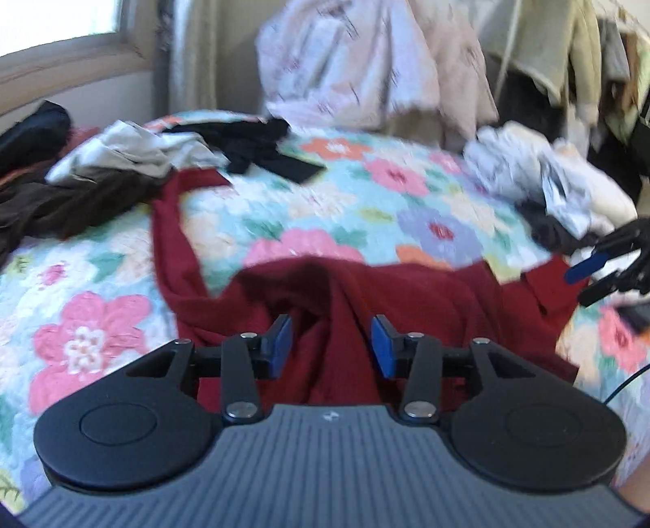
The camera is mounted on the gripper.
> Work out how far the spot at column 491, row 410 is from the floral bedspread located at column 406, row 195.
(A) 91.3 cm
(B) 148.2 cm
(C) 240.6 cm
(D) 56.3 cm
(D)
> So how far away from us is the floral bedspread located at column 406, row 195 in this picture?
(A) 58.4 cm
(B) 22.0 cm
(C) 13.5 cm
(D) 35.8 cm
(A)
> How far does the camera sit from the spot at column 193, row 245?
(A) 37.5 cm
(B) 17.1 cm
(A)
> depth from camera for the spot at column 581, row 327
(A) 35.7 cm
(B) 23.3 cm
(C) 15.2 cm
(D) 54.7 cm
(A)
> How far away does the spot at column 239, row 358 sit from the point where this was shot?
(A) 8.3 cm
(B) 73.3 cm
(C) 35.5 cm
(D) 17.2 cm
(A)
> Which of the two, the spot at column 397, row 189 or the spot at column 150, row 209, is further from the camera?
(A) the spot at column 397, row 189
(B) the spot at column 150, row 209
(A)
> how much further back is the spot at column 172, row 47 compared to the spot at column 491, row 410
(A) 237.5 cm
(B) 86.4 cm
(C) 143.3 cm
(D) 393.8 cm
(B)
